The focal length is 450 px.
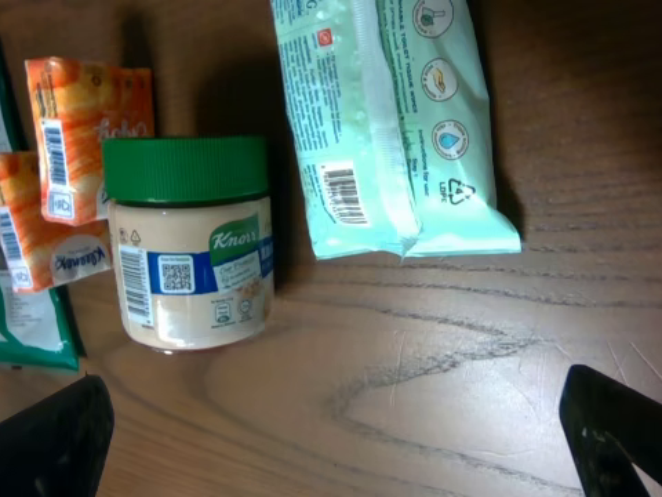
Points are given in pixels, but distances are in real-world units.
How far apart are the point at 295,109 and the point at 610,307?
0.134m

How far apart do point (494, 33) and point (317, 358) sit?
159 millimetres

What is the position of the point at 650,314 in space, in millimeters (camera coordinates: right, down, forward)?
(107, 22, 150)

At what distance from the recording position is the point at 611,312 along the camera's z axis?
15.6 cm

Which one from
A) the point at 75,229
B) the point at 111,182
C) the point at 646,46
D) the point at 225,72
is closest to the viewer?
the point at 646,46

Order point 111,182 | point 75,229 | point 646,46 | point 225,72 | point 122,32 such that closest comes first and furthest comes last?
point 646,46
point 111,182
point 225,72
point 122,32
point 75,229

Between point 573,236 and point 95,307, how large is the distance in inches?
11.41

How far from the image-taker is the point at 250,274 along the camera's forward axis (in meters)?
0.180

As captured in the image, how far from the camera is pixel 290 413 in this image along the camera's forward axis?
0.788 ft

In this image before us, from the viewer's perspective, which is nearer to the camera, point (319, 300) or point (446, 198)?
point (446, 198)

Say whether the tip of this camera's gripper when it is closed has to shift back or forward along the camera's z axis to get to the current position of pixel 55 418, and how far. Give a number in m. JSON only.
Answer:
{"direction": "back", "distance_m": 0.018}

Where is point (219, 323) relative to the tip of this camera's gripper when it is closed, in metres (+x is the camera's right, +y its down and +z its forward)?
(-0.042, -0.005, 0.080)

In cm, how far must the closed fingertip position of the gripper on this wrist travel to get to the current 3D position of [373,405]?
12.7

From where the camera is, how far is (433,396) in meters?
0.197

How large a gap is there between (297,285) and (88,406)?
13.5 cm

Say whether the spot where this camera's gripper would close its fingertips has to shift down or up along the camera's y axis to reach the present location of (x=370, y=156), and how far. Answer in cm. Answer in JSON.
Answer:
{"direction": "up", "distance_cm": 6.7}

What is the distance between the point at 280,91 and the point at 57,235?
0.152 metres

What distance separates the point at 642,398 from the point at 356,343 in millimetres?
140

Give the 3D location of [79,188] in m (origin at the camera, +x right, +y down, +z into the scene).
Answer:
(-0.116, -0.028, 0.204)

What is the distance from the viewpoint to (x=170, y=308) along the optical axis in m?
0.169

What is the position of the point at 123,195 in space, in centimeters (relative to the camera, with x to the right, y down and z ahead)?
(-7.7, -2.0, 16.4)

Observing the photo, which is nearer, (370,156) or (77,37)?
(370,156)

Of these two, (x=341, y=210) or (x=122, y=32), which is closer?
(x=341, y=210)

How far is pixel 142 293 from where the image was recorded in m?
0.170

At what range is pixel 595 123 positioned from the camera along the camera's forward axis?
0.145 m

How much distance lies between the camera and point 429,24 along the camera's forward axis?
135 millimetres

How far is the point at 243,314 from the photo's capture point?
0.180 meters
